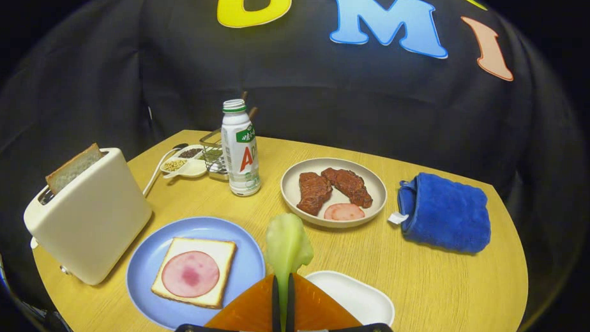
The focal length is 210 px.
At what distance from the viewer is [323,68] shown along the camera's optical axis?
0.558 meters

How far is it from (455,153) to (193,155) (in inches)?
31.75

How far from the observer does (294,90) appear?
61.9cm

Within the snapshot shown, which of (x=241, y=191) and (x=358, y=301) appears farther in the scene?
(x=241, y=191)

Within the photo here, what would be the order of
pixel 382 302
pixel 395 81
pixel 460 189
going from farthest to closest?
pixel 395 81, pixel 460 189, pixel 382 302

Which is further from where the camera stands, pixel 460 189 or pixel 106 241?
pixel 460 189

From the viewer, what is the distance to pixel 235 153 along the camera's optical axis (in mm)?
343

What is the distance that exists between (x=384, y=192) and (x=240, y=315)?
1.140 ft

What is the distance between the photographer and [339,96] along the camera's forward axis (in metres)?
0.587

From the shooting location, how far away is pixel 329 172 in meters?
0.450

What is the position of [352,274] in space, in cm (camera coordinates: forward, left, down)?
(23.9, -8.0, 16.5)

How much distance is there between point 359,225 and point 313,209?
8.6 cm

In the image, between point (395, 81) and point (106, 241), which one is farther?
point (395, 81)

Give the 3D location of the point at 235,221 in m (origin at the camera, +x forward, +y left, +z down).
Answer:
(0.337, 0.101, 0.108)

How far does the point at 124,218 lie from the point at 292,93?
22.98 inches

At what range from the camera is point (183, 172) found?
0.463m

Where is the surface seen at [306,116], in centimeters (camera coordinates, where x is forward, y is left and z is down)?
(65.4, -3.9, -18.3)

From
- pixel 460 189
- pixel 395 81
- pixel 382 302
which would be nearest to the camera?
pixel 382 302

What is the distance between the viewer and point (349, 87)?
1.848 feet

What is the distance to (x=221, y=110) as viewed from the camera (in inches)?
29.03

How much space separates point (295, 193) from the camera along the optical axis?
1.331 feet

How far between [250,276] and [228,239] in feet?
0.255

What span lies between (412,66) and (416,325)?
666 millimetres
